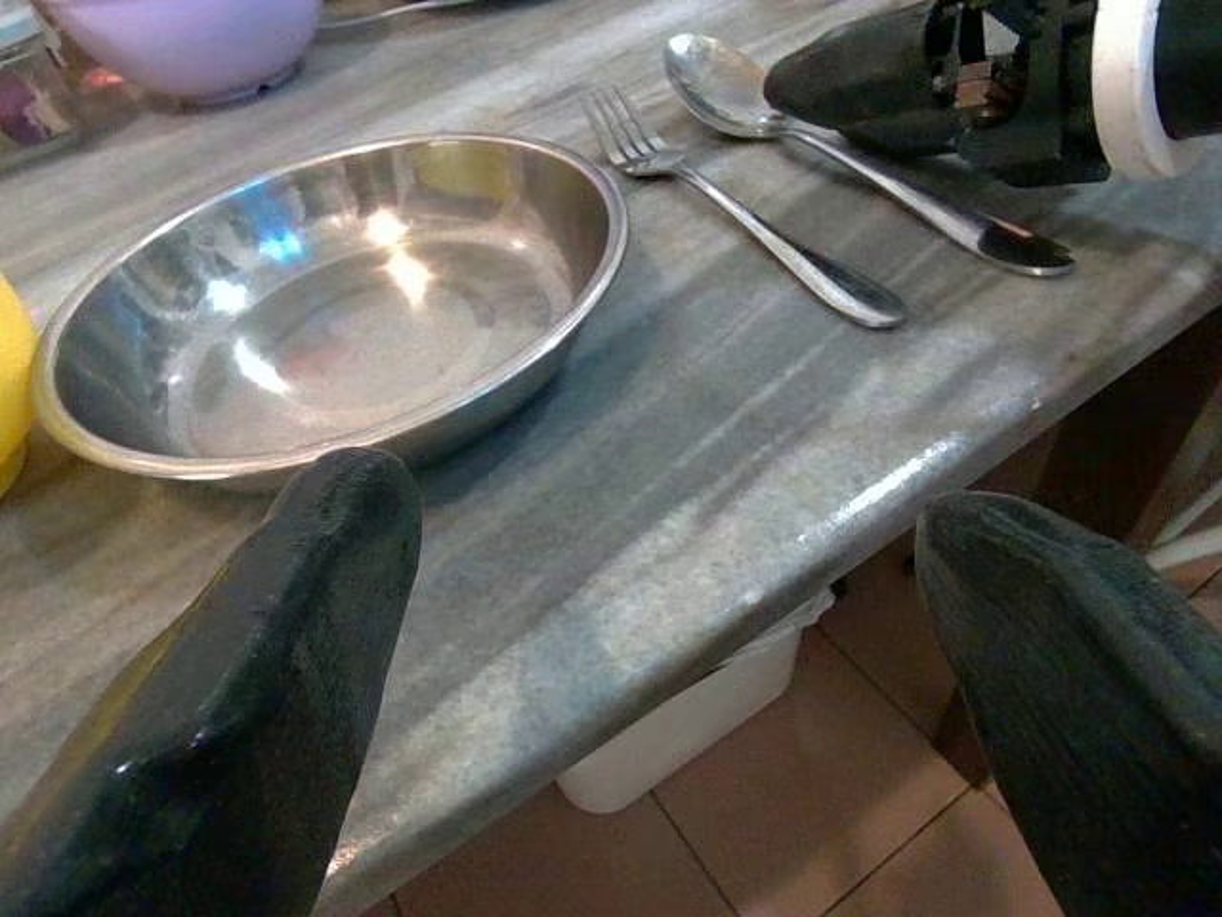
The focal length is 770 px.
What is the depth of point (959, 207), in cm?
23.7
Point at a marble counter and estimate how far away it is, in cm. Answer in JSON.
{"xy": [650, 497], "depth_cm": 17.7}
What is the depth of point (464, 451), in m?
0.195
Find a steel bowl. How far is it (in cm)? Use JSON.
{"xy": [327, 295], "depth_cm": 24.3}
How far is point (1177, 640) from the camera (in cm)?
6.3
